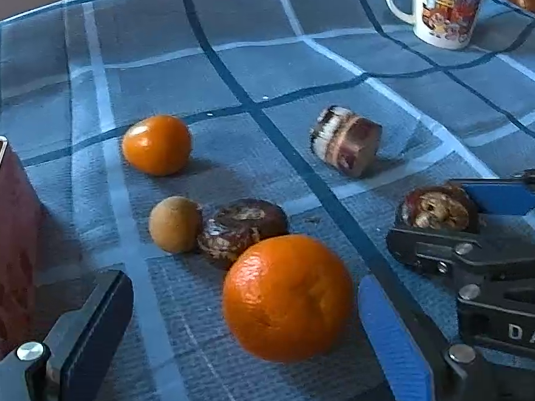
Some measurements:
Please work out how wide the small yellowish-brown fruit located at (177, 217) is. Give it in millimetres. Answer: Around 23 mm.
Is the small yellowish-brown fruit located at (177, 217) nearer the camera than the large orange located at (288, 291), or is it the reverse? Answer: The large orange.
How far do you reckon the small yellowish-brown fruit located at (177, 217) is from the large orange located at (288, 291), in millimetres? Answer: Around 68 mm.
